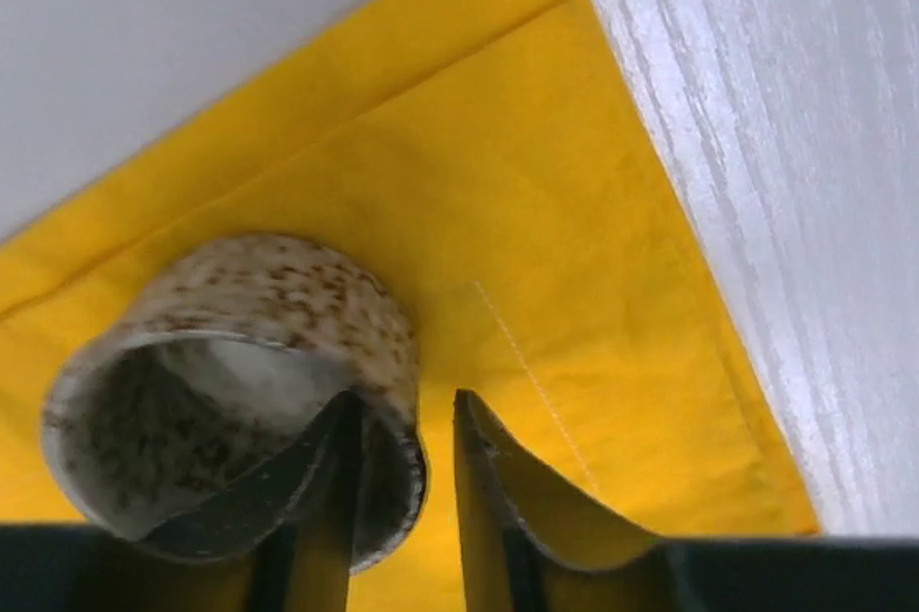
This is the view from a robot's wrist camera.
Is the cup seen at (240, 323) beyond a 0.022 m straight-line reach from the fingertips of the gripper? yes
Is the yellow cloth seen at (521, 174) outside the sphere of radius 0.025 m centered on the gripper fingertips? yes
